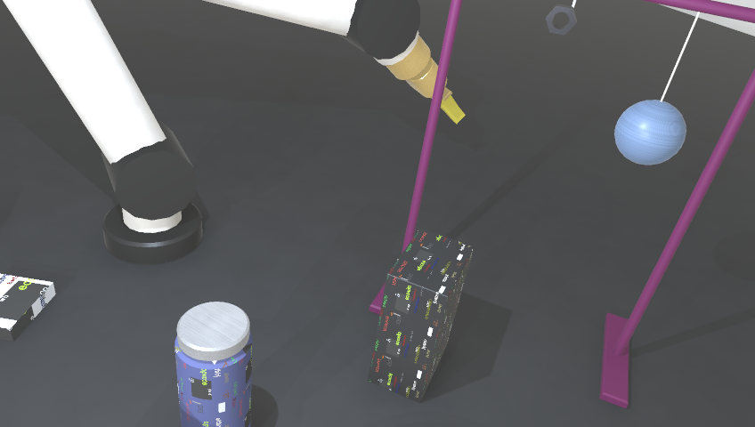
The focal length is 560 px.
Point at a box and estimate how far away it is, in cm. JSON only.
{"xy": [418, 312], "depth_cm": 56.2}
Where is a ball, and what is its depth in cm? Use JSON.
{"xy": [650, 132], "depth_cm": 55.0}
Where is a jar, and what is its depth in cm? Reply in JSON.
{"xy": [214, 366], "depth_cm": 45.8}
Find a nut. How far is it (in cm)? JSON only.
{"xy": [561, 29], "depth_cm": 55.6}
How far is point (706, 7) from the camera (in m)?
0.509
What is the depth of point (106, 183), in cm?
90.7
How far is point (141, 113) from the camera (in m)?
0.676
